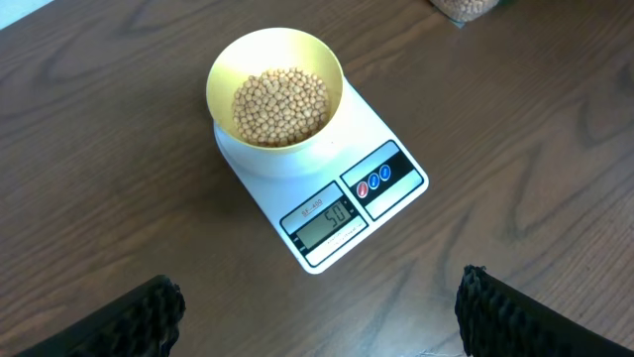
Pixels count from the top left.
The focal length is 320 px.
gripper lateral delta to the display at pixel <325, 215>:
Right 0.7 centimeters.
the bowl at pixel <223, 59> depth (from camera):
28.9 centimeters.
jaw alignment to the bowl at pixel <223, 59>:
Left 8.6 centimeters, up 4.1 centimeters.
the display at pixel <325, 215> along-axis offset from fingertips:
19.1 centimeters.
